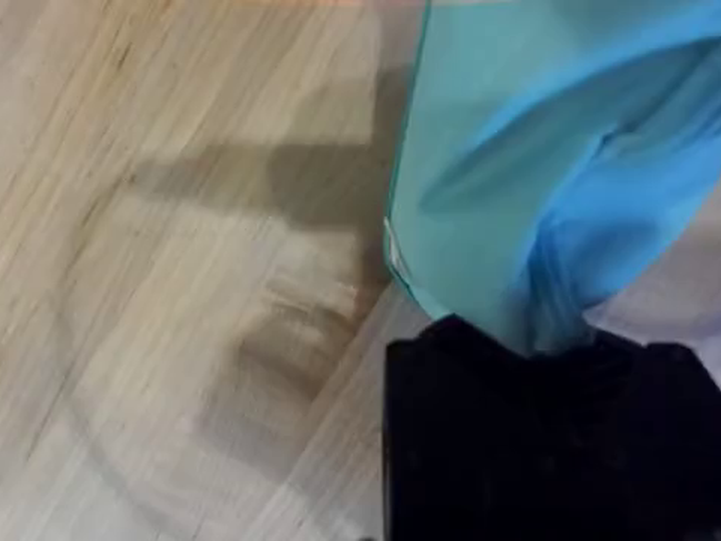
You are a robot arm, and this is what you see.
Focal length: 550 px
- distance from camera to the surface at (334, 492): 25.0 centimeters
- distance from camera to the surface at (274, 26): 23.6 centimeters
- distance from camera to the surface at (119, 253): 23.9 centimeters
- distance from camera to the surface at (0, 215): 23.6 centimeters
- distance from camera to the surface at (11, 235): 23.6 centimeters
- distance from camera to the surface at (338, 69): 23.8 centimeters
